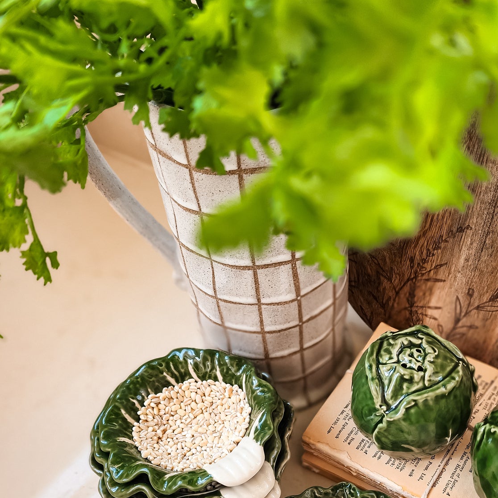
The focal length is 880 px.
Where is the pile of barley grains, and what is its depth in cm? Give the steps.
Pixel: (192, 424)
Edges: (135, 444), (248, 404)
Span in pixels = sqrt((248 - 135)^2 + (444 - 404)^2) = 120 px
True span ≈ 6.6 cm
Depth = focal length * true span / span in pixels = 880 * 6.6 / 120 = 48.4 cm
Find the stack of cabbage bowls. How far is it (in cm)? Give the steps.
Pixel: (192, 487)
Edges: (90, 460), (290, 433)
Span in pixels = sqrt((290 - 90)^2 + (460 - 433)^2) = 202 px
True span ≈ 10.4 cm
Depth = focal length * true span / span in pixels = 880 * 10.4 / 202 = 45.3 cm
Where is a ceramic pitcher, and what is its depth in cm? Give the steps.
Pixel: (238, 276)
Edges: (89, 138), (334, 384)
Span in pixels = sqrt((334 - 89)^2 + (384 - 138)^2) = 347 px
True span ≈ 18.3 cm
Depth = focal length * true span / span in pixels = 880 * 18.3 / 347 = 46.4 cm
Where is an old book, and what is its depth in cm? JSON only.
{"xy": [453, 483], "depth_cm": 48.0}
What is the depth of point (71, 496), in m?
0.530
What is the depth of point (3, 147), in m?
0.327
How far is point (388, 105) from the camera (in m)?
0.272
